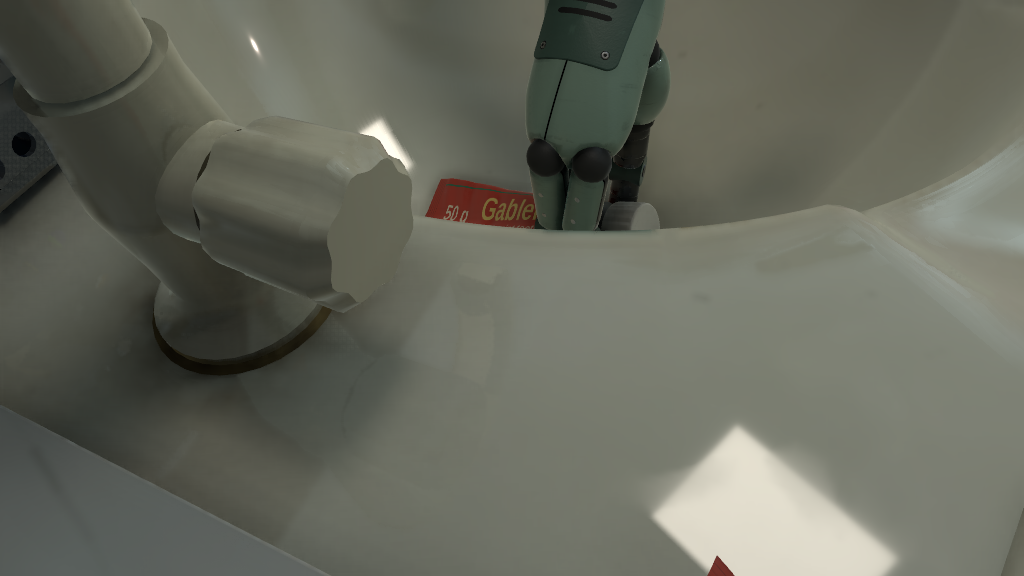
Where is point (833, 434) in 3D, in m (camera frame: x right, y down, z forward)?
(0.073, 0.033, 0.175)

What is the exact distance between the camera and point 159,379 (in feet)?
0.693

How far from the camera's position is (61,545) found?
0.534ft

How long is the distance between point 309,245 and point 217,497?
0.252 feet

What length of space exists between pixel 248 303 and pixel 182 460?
0.043 meters

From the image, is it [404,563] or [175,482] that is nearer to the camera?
[404,563]

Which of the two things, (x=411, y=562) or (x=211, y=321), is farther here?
(x=211, y=321)

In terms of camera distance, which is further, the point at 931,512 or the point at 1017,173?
the point at 1017,173

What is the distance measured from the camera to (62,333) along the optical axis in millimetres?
226

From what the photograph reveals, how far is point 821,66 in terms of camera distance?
36.5 centimetres

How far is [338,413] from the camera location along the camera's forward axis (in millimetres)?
197

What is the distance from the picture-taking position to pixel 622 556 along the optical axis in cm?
16.6

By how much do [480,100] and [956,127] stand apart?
247 millimetres

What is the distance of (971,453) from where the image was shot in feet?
0.552

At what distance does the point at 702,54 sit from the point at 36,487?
35.2 cm

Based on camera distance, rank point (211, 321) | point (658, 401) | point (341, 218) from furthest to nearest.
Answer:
point (211, 321) → point (658, 401) → point (341, 218)

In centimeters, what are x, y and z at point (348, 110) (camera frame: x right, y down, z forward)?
(-9.3, -10.1, 44.3)

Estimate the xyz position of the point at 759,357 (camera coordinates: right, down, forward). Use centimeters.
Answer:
(6.0, 1.7, 18.9)

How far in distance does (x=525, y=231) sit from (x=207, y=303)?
0.294 ft

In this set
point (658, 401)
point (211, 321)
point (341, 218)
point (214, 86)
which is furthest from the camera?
point (214, 86)

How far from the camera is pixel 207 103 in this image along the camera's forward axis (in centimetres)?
17.5

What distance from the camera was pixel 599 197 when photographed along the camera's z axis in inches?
11.42

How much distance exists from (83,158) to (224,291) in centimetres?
5.0
